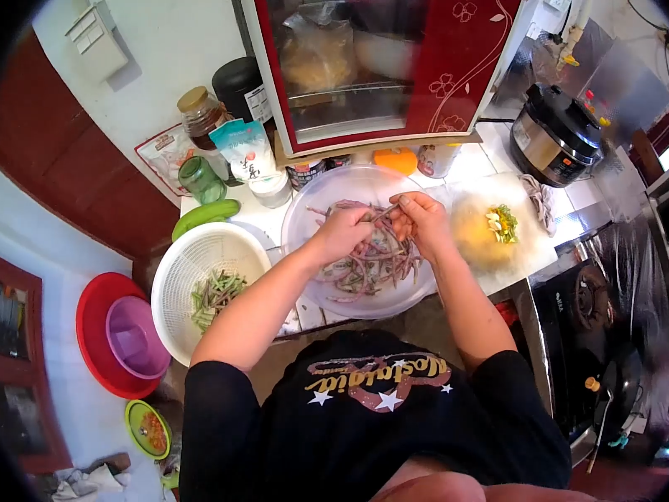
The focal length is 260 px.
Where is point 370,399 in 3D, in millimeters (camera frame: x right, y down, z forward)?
(36, 158, 238)

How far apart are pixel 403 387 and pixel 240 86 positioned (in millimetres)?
550

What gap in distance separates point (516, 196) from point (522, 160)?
15.1cm

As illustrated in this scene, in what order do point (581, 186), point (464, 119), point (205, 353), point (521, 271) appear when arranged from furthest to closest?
1. point (581, 186)
2. point (521, 271)
3. point (464, 119)
4. point (205, 353)

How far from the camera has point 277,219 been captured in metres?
0.620

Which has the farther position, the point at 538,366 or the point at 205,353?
the point at 538,366

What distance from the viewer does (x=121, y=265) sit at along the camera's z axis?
4.225 ft

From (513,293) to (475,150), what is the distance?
61.7 centimetres

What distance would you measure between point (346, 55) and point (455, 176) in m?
0.445

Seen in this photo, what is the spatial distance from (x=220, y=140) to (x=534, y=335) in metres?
1.195

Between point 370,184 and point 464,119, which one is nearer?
point 464,119

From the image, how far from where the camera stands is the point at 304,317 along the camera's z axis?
0.532 m

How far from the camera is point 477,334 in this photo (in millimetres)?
324

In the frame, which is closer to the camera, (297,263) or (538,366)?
(297,263)

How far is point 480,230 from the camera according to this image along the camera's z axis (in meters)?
0.571

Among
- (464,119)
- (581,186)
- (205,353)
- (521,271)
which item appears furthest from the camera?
(581,186)

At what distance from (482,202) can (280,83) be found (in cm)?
56.9

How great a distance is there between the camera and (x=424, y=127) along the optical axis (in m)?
0.467

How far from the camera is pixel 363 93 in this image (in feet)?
2.126

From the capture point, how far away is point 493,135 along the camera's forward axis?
73.2 centimetres

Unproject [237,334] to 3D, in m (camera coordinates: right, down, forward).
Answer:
(-0.121, 0.102, 0.290)

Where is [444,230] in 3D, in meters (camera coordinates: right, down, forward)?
(0.164, -0.031, 0.357)

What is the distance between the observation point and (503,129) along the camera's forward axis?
2.402ft
